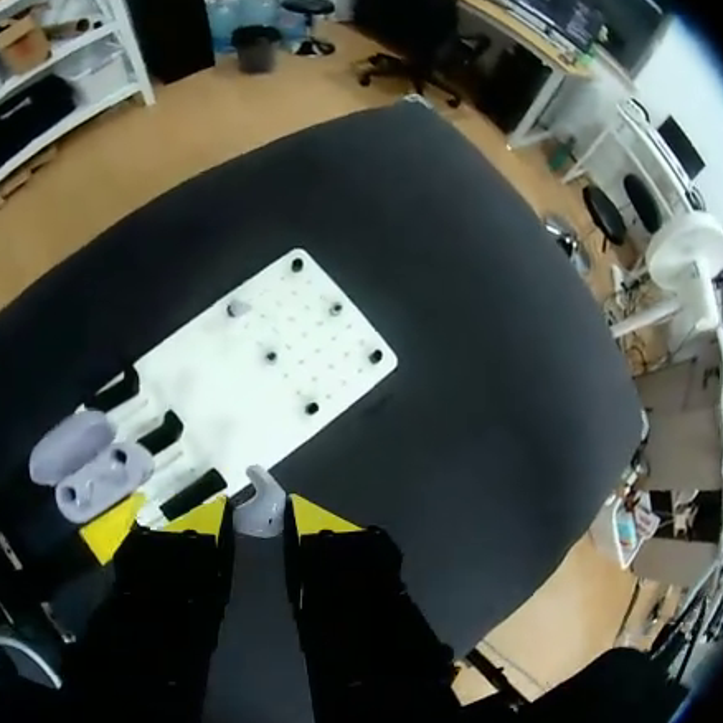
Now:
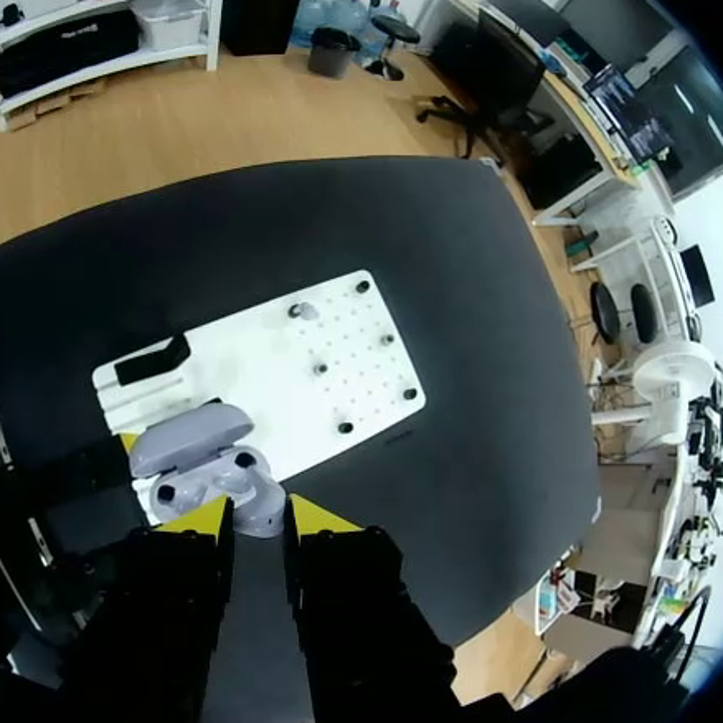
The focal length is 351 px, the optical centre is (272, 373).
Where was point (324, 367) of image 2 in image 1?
[273, 354]
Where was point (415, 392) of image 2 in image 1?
[380, 353]
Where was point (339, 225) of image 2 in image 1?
[263, 213]
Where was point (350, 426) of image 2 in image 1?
[315, 406]
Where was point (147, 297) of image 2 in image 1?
[104, 338]
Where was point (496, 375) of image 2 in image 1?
[475, 310]
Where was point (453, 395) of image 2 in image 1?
[425, 346]
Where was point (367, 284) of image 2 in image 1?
[300, 262]
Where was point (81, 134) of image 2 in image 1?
[48, 201]
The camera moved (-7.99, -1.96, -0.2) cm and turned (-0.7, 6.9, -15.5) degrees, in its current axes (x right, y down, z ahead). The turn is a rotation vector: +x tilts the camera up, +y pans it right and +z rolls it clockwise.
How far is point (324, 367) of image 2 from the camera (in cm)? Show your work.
Same point in image 1: (273, 354)
Lens distortion: small
With the camera's turn undone = (273, 354) rotated by (0.7, -6.9, 15.5) degrees = (237, 345)
Disparity in x = 237 - 324 = -87 px
Pixels from centre = 237 - 272 = -35 px
Depth = (focal length * move right - pixels from centre * move ahead) / disparity = (351 * (-7.99) - (-35) * (-0.2)) / (-87) = (-2804.49 - 7) / (-87) = -2811.49 / (-87) = 32.3 cm
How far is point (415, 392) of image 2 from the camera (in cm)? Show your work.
Same point in image 1: (380, 353)
Lens distortion: too large to triangulate
Depth ≈ 33.6 cm
